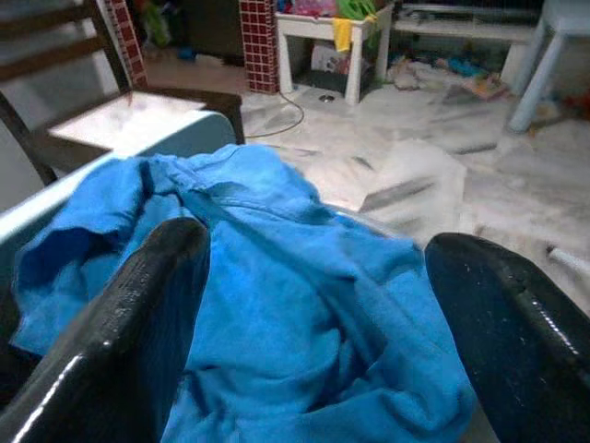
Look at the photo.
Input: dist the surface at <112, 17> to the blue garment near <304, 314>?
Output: 124cm
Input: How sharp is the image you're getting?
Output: It's rather soft and grainy, with the background blurrier than the blue cloth.
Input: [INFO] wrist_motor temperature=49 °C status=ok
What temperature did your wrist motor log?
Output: 49 °C
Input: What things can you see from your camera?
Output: A crumpled blue cloth between two black gripper fingers, a wooden chair, a small white table and a pale floor with clutter on it.
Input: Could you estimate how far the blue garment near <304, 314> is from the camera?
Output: 17cm
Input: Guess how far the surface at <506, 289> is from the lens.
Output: 7cm
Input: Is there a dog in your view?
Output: No, there's no dog.
